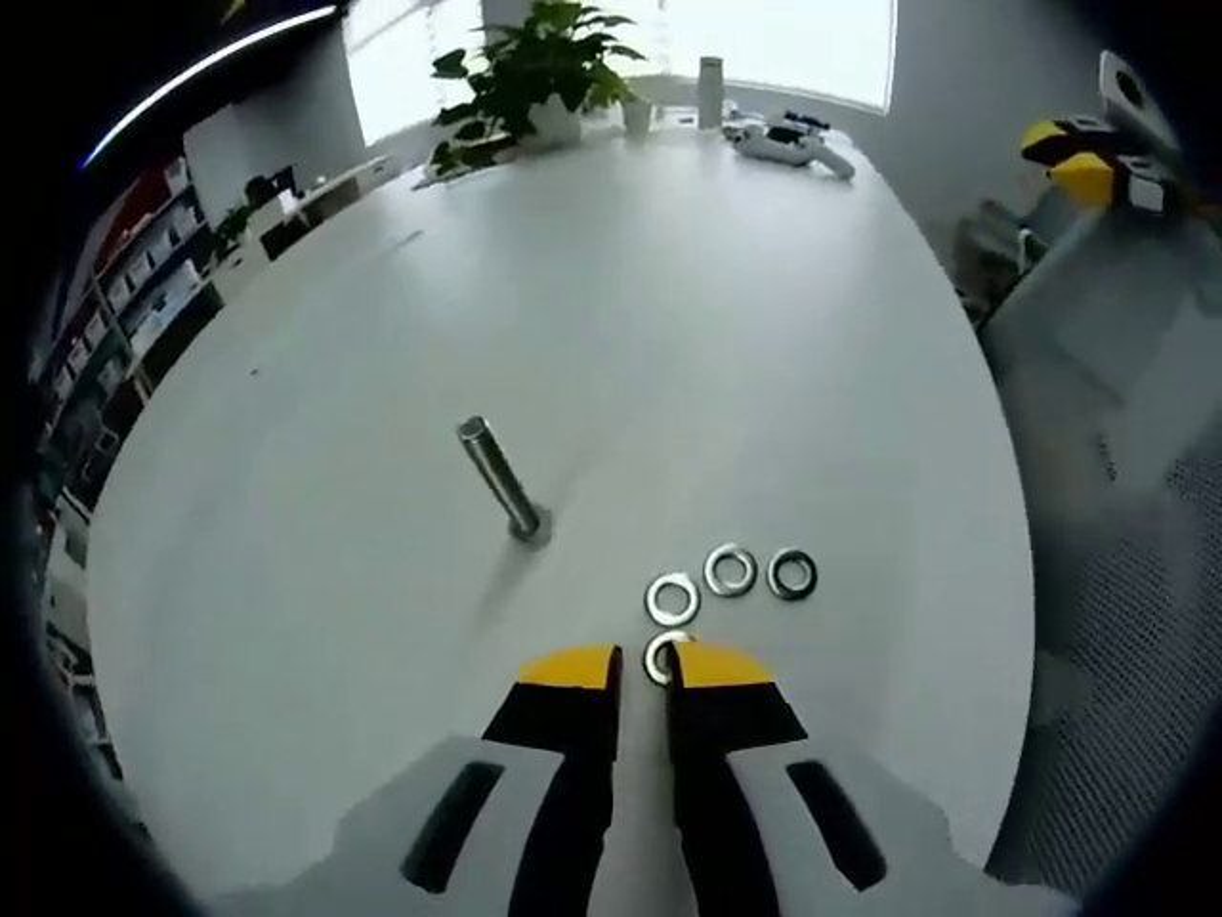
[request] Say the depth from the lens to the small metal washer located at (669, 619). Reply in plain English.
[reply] 12.8 cm or so.
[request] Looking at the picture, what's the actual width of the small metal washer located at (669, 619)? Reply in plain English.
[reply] I'd estimate 1.8 cm.
